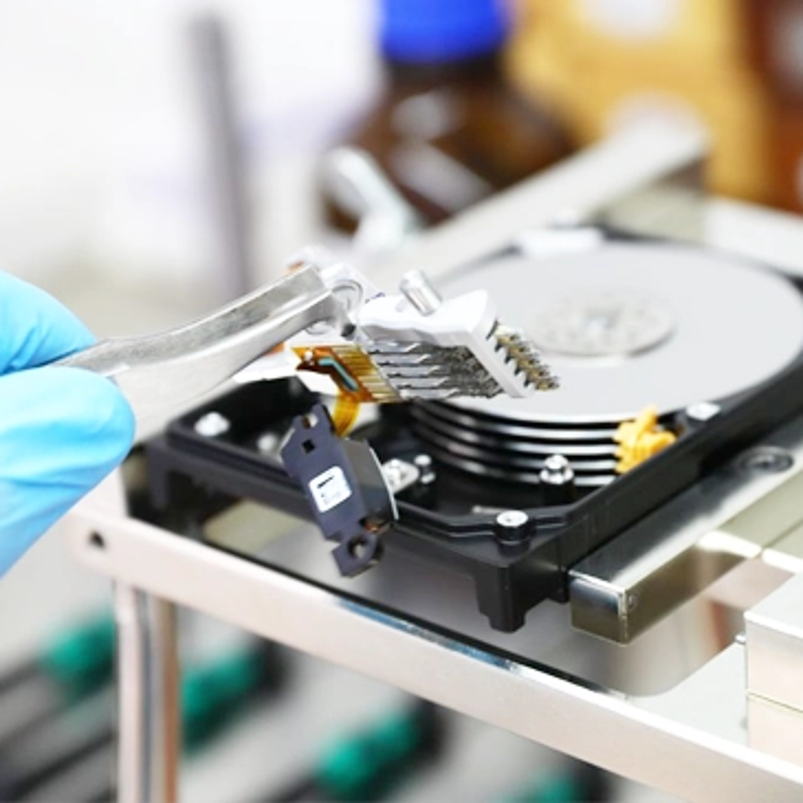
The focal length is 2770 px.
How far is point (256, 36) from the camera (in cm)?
131.1
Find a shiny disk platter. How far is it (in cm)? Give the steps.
Pixel: (614, 348)
Endpoints: (416, 427), (790, 282)
Apparent span = √((790 - 416)² + (427 - 282)²) = 401 px
Real span ≈ 9.1 cm
Distance = focal length · real span / apparent span = 2770 · 9.1 / 401 = 62.9 cm
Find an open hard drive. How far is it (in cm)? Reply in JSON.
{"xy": [581, 441], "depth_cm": 59.2}
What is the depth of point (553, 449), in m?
0.593
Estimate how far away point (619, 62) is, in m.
1.099
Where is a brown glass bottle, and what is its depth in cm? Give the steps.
Pixel: (454, 135)
Endpoints: (348, 144), (557, 124)
Apparent span = √((557 - 348)² + (144 - 124)²) = 210 px
Real span ≈ 8.1 cm
Distance = focal length · real span / apparent span = 2770 · 8.1 / 210 = 106.8 cm
